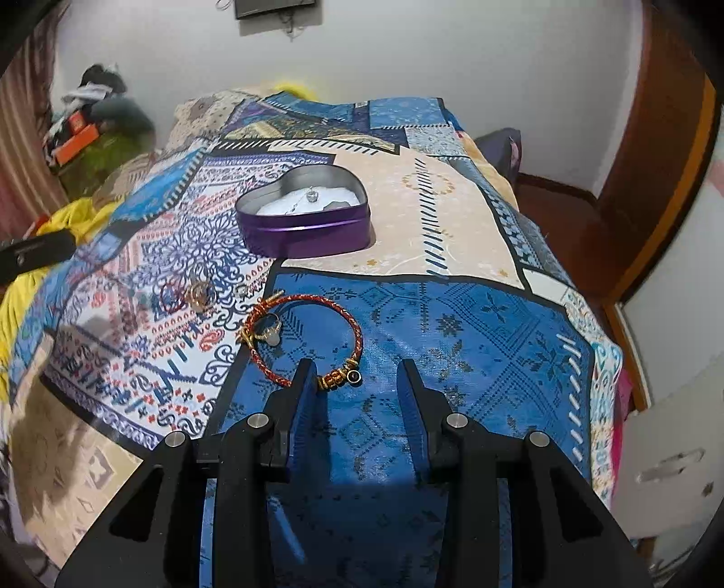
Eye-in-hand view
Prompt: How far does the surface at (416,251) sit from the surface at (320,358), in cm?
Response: 9.7 centimeters

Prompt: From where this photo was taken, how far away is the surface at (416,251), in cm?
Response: 18.3 centimeters

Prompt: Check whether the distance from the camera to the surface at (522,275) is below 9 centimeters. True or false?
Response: false

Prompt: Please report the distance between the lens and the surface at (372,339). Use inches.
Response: 5.4 inches

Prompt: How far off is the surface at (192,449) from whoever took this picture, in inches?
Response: 2.5 inches

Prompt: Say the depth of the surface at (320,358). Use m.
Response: 0.136 meters

